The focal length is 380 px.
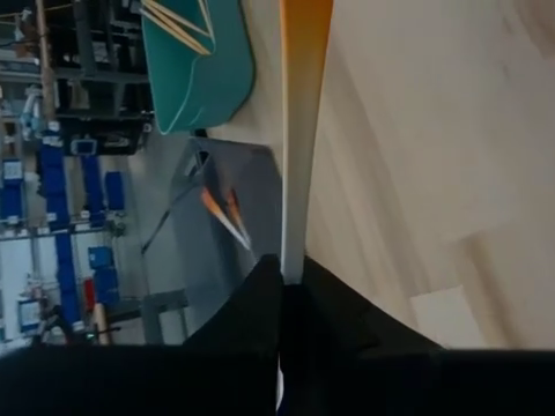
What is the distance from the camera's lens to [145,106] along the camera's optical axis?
3834 mm

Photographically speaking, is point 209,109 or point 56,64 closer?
point 209,109

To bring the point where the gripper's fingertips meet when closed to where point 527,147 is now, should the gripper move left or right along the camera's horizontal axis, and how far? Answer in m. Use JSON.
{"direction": "right", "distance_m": 0.120}

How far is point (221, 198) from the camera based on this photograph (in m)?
0.418

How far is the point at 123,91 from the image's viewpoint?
3.541 meters

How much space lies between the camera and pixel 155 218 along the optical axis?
4.101 metres

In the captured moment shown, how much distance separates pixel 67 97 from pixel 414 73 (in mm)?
3981

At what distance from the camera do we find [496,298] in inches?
8.30

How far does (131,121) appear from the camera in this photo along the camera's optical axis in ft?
12.728

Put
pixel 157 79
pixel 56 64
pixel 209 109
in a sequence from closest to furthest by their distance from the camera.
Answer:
pixel 209 109 < pixel 157 79 < pixel 56 64

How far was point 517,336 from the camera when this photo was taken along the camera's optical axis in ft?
0.666

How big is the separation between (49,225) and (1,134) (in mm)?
1250

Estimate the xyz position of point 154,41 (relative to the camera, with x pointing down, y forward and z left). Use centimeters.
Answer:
(-22.6, 49.7, 16.7)

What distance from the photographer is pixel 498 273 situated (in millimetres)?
209

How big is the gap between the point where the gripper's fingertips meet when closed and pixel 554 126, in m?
0.157

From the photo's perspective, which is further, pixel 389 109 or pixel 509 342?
pixel 389 109

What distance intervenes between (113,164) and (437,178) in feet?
18.393

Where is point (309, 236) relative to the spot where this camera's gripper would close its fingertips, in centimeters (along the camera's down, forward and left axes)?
(0.7, 24.5, -2.5)

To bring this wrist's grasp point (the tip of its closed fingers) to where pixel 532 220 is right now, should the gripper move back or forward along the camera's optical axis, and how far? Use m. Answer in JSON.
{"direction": "forward", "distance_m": 0.083}

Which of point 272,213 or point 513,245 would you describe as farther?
point 272,213

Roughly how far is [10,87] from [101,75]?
1.793 m

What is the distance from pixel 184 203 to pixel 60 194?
5.069 meters

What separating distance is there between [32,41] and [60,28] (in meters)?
0.342

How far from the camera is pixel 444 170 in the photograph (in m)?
0.232

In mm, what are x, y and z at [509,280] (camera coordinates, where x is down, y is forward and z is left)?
(39, 205, -124)

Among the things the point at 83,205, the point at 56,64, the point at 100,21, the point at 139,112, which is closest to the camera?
the point at 56,64

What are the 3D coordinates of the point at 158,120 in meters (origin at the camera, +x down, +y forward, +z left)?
(-0.111, 0.468, 0.151)
